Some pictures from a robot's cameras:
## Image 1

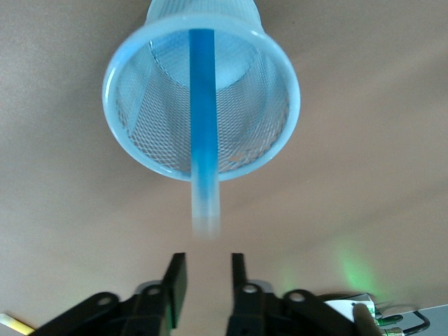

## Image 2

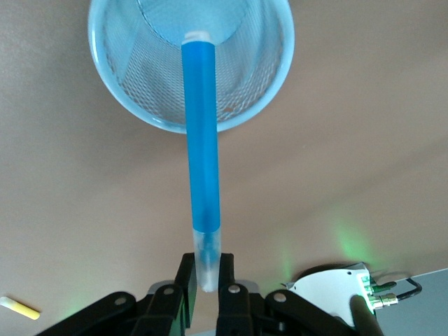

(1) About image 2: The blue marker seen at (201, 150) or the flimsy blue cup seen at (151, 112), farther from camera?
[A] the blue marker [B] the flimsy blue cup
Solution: [B]
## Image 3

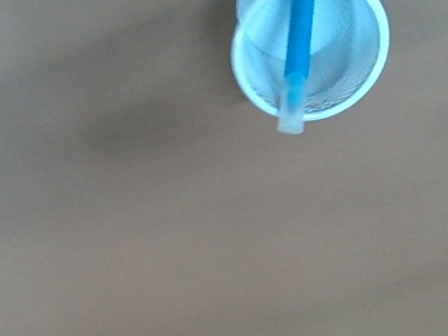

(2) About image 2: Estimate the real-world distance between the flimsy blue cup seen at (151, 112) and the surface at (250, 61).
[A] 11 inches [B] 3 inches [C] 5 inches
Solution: [B]
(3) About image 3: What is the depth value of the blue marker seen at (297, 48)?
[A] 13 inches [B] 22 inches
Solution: [A]
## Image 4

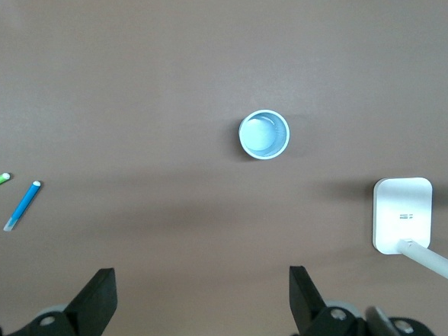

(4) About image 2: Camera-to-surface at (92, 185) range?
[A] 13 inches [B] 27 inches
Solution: [A]
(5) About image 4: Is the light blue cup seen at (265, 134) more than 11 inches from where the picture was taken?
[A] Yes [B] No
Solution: [A]
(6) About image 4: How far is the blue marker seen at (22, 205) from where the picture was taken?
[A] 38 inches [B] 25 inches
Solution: [B]
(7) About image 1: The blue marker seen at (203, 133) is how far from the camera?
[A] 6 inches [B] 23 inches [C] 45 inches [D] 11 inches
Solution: [A]
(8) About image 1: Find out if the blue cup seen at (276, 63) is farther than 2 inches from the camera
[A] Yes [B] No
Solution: [A]
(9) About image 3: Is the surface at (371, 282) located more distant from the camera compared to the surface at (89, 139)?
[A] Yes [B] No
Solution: [A]
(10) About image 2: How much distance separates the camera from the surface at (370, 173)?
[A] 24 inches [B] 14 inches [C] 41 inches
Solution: [B]
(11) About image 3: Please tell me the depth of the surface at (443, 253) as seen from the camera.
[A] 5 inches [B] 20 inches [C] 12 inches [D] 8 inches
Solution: [B]
